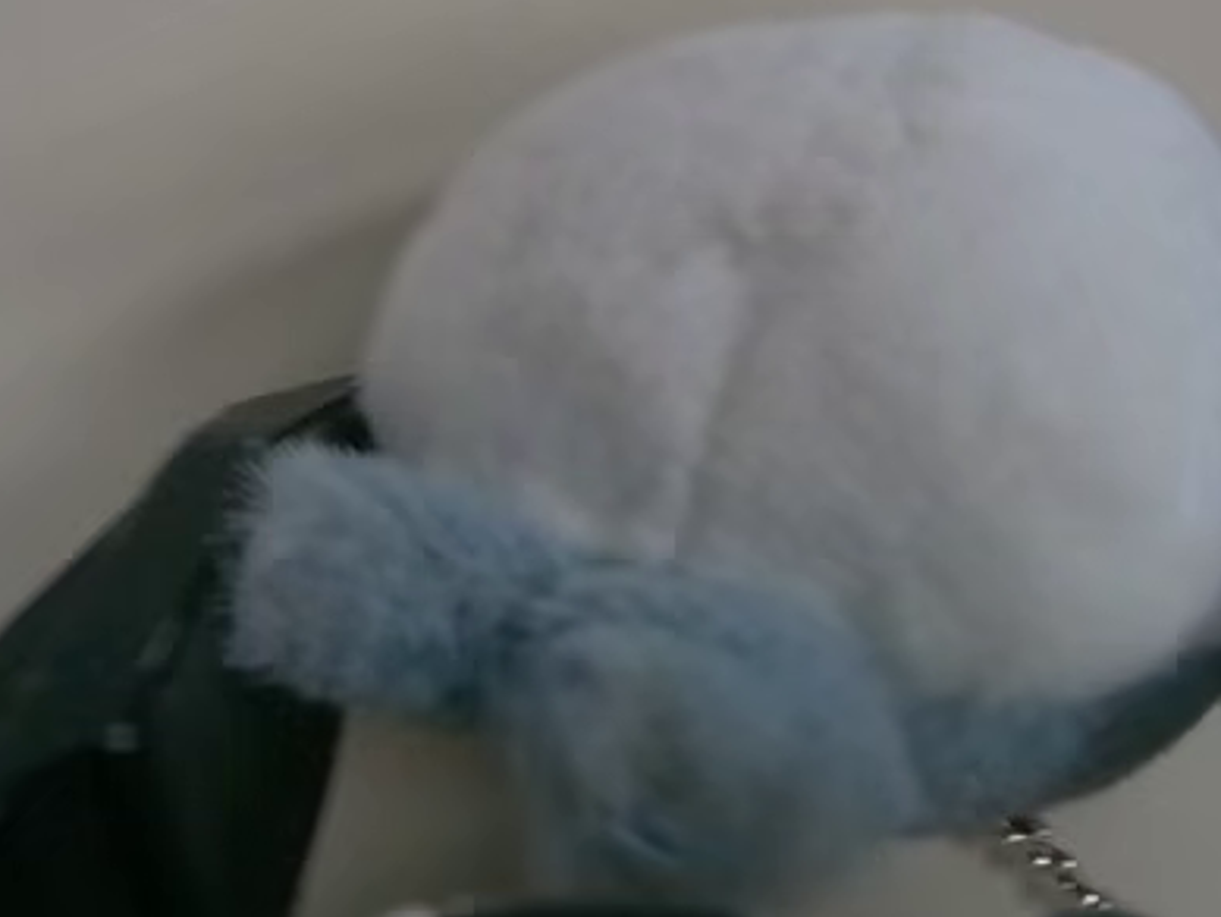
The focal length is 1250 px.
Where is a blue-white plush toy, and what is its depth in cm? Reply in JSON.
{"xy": [811, 497], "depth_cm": 6.9}
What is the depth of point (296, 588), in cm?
6.7
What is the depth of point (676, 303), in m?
0.073
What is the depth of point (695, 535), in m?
0.070
